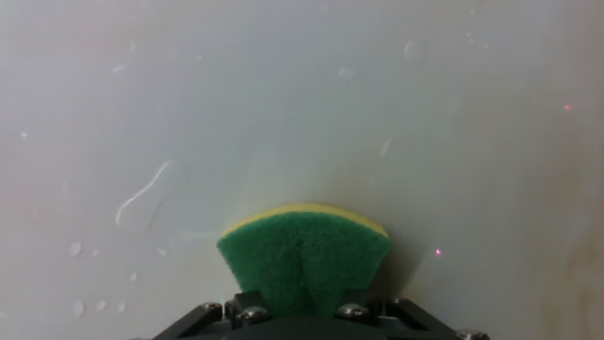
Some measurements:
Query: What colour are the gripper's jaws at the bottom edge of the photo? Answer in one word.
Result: Black
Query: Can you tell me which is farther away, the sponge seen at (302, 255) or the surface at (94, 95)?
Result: the surface at (94, 95)
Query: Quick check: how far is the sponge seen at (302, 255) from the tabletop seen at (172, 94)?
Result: 0.12 meters
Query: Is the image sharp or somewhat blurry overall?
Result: Somewhat blurry
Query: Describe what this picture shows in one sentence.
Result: A dark gripper holds a green and yellow sponge against a pale, smooth surface dotted with drops of liquid.
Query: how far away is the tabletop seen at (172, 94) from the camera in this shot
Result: 0.26 meters
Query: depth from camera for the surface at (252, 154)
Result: 0.26 meters
